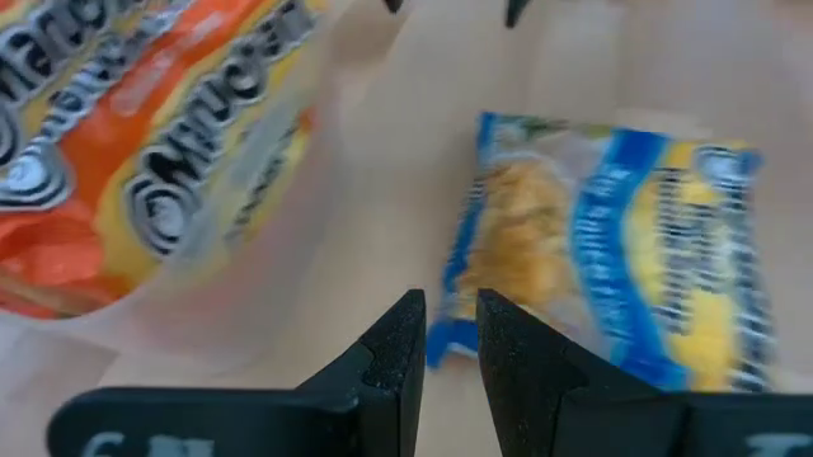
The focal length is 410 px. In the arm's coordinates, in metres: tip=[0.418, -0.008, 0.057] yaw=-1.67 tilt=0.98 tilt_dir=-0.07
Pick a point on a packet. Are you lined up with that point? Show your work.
Packet: at (605, 234)
Where the gripper would land if it went straight down: (445, 349)
Gap right in the image ≈ 0.059 m
Gap up in the image ≈ 0.037 m
Image right, in the arm's axes = (cos(yaw), sin(yaw)) = (cos(-1.67), sin(-1.67)) = (-0.099, -0.995)
Image up, in the arm's axes = (-sin(yaw), cos(yaw)) = (0.995, -0.099)
Move = gap right × image right + gap up × image up = 0.059 × (-0.099, -0.995) + 0.037 × (0.995, -0.099) = (0.031, -0.062) m
Target = tip + move = (0.418, -0.008) + (0.031, -0.062) = (0.449, -0.070) m
Length of the move = √(0.031² + (-0.062)²) = 0.069 m
Lined up (within 0.02 m)? 0.069 ≥ 0.02, so no
